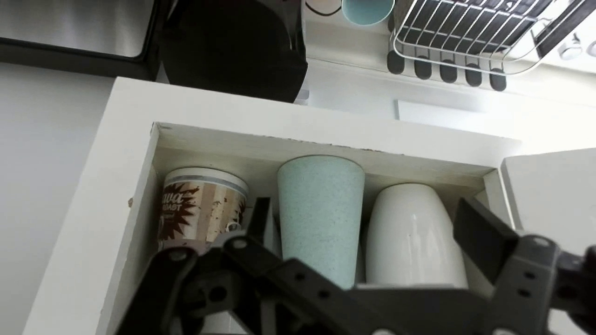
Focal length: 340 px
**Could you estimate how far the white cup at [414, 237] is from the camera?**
32.2 cm.

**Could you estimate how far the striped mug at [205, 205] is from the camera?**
32.8 cm.

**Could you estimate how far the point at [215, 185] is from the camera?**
33.7 cm.

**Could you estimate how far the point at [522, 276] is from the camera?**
9.2 cm.

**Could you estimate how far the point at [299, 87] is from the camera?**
59.6 cm.

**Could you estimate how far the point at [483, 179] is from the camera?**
33.7 cm.

